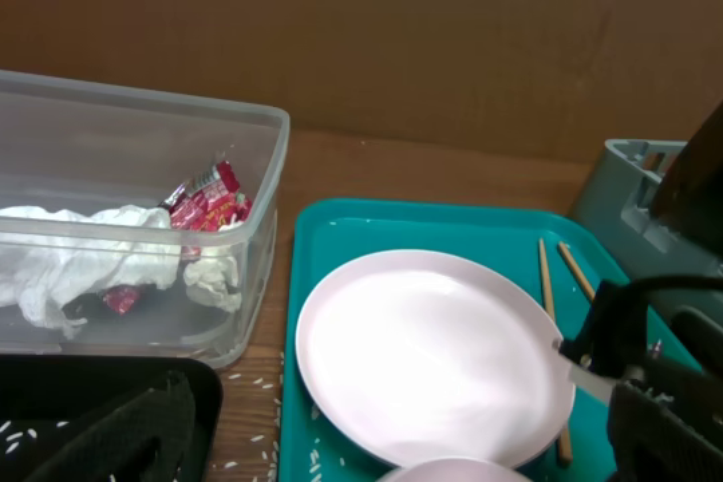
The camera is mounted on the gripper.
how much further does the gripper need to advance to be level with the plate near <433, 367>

15.8 centimetres

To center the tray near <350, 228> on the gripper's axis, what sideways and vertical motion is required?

left 5.1 centimetres and down 9.9 centimetres

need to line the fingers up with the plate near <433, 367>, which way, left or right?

right

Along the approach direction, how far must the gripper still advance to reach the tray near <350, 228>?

30.9 centimetres

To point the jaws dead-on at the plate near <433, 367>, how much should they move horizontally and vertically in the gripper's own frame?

right 2.1 centimetres and down 13.5 centimetres

